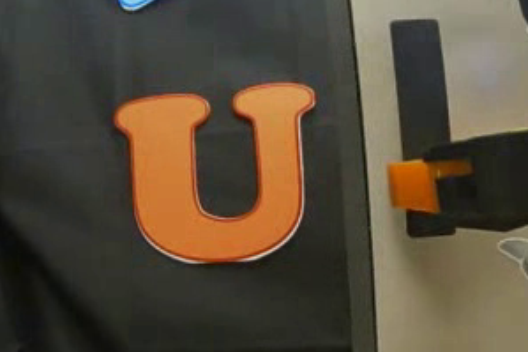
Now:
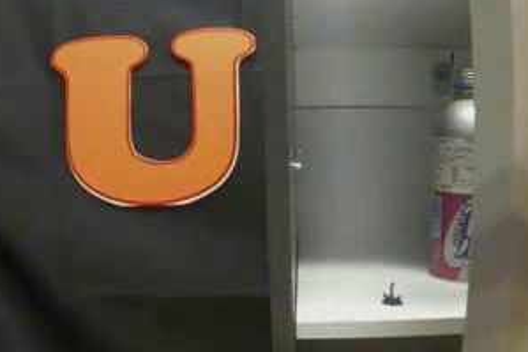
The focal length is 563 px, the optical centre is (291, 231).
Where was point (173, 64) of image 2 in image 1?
[236, 121]
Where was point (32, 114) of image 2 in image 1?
[98, 173]
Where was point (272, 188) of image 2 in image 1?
[351, 240]
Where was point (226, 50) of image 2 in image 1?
[287, 106]
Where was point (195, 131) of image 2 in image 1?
[260, 188]
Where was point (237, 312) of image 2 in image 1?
out of view
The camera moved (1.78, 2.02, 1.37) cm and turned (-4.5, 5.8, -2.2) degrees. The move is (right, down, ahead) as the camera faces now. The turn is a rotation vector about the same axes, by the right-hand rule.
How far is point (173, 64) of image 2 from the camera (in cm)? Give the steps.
Match in image 1: (236, 121)
Lens distortion: too large to triangulate
Depth: about 78.3 cm
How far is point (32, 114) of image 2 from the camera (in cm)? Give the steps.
Match in image 1: (98, 173)
Lens distortion: too large to triangulate
Depth: about 79.3 cm
